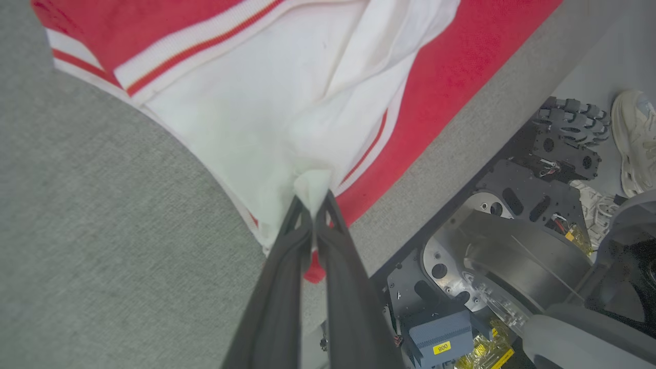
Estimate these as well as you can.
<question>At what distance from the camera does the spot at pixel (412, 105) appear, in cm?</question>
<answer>15 cm.</answer>
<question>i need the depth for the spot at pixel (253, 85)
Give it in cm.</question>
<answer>12 cm.</answer>
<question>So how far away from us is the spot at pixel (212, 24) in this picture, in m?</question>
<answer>0.11 m.</answer>
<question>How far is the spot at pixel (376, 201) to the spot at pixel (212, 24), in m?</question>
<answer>0.13 m.</answer>
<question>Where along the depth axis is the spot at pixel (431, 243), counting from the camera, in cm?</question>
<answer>41 cm.</answer>
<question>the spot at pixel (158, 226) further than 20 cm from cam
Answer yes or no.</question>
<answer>No.</answer>
